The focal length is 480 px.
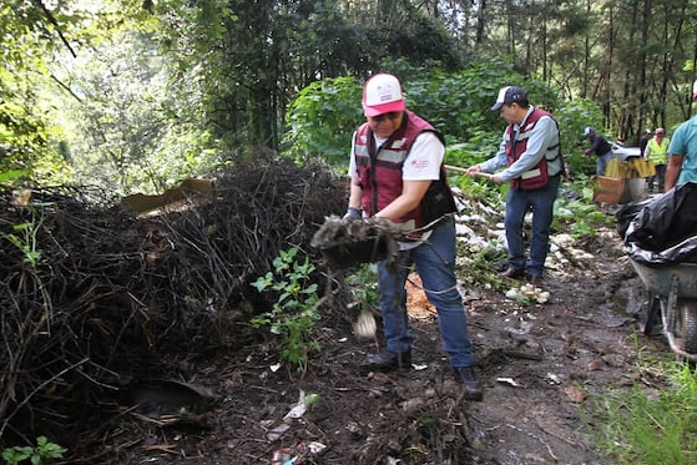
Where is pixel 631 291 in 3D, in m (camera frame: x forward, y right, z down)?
(5.24, 2.85, 0.60)

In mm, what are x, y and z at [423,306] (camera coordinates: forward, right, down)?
(4766, 703, 714)

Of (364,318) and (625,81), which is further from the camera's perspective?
(625,81)

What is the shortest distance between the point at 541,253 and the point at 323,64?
10287 millimetres

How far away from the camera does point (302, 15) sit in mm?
13632

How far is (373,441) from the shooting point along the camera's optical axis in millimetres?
2629

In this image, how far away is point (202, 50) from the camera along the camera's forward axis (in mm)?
6942

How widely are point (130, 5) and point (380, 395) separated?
6412 mm

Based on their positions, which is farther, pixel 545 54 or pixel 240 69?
pixel 545 54

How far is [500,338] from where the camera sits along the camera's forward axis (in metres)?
4.30

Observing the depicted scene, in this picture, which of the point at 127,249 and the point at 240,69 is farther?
the point at 240,69

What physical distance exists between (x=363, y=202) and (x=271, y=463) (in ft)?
5.57

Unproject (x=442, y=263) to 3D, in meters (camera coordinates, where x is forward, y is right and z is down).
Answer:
(3.22, 0.59, 0.20)

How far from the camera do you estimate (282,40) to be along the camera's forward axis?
13333mm

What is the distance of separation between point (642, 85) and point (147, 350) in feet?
93.1

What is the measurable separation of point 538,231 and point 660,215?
4.59 ft

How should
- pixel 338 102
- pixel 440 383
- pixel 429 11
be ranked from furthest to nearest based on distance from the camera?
pixel 429 11
pixel 338 102
pixel 440 383

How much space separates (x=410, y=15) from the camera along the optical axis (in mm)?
16304

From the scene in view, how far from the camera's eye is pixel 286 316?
3.68 meters

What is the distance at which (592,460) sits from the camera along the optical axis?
108 inches

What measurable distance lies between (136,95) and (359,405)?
1727 cm

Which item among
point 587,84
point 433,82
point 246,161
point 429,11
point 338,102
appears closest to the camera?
point 246,161

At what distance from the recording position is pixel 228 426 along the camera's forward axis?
2881 mm
